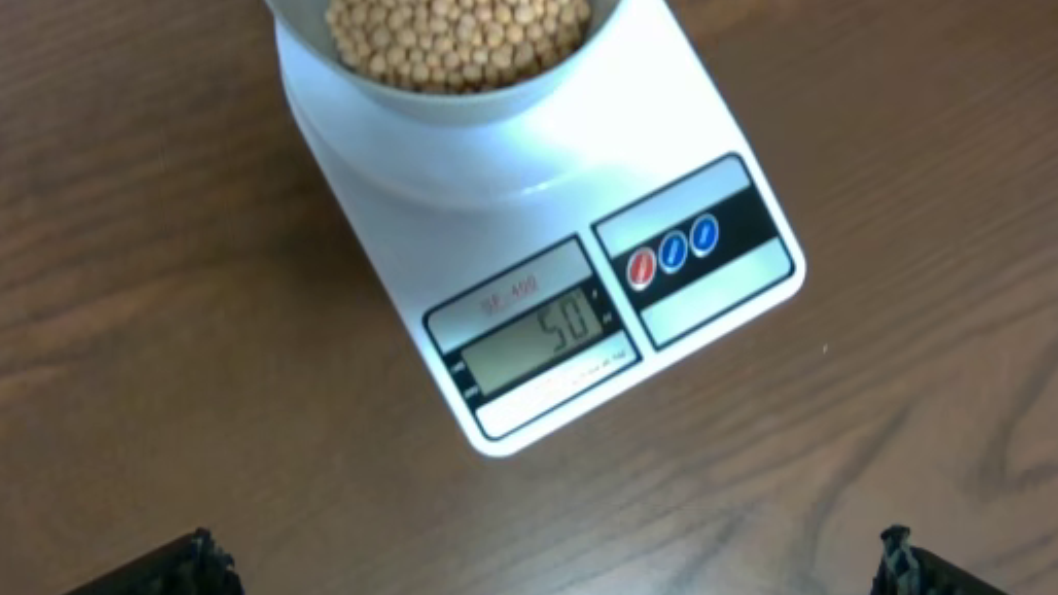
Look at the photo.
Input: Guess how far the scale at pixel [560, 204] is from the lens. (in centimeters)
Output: 25.6
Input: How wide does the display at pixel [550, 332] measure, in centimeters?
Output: 1.9
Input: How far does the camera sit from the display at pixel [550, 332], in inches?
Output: 10.0
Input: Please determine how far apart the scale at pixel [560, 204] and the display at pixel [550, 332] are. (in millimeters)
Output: 49
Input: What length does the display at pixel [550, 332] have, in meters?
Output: 0.052
